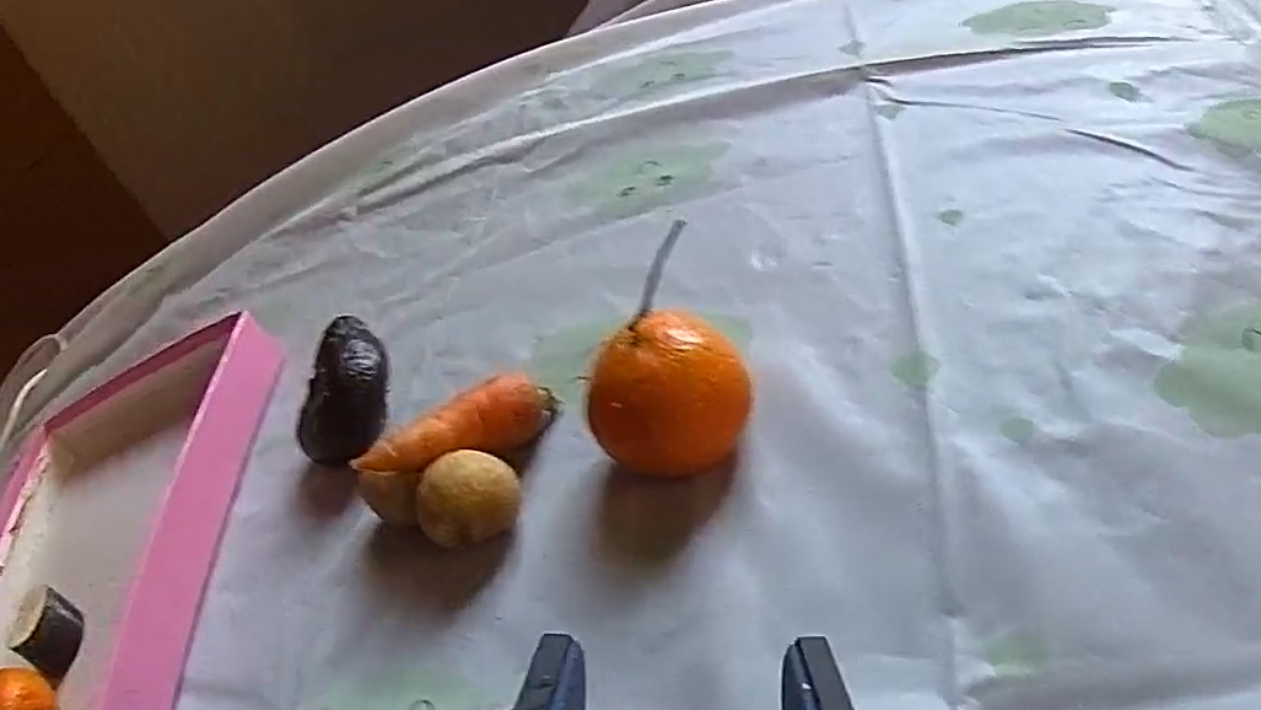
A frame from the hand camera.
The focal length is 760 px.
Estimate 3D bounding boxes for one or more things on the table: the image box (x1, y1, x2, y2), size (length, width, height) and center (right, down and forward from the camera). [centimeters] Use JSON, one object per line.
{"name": "small brown potato", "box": [416, 450, 521, 548], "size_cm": [2.7, 1.8, 2.1], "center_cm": [-4.0, 3.9, 18.9]}

